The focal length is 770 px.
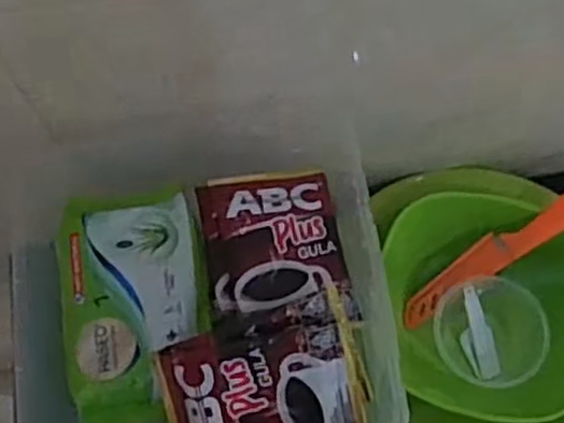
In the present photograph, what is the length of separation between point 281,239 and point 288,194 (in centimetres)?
3.3

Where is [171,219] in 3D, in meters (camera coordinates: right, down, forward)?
(-0.066, 0.004, 0.456)

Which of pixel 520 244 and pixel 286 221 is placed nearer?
pixel 286 221

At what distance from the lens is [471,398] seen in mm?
542

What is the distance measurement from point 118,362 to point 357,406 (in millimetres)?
134

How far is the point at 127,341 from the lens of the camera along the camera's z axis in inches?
16.84

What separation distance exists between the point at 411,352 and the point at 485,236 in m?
0.10

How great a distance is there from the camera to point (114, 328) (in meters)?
0.43

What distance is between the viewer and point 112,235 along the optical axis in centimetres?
45.0

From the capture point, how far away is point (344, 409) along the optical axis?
0.42 metres

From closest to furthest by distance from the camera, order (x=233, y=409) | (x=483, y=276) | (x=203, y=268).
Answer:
(x=233, y=409)
(x=203, y=268)
(x=483, y=276)

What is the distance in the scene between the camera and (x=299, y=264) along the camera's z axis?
448mm

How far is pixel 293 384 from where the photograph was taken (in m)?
0.41

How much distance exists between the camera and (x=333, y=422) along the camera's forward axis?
1.393ft

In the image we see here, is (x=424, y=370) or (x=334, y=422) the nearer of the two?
(x=334, y=422)

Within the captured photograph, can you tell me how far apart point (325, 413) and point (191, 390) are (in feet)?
0.25

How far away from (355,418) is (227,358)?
0.08 m

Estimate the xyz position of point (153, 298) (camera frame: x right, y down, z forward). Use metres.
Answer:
(-0.073, 0.050, 0.437)

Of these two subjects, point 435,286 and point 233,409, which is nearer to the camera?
point 233,409

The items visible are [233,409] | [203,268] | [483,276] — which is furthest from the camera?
[483,276]

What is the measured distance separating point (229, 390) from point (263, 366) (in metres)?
0.02

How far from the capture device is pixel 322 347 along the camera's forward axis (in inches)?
16.02

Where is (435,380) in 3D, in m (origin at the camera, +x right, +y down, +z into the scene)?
(0.110, 0.121, 0.553)
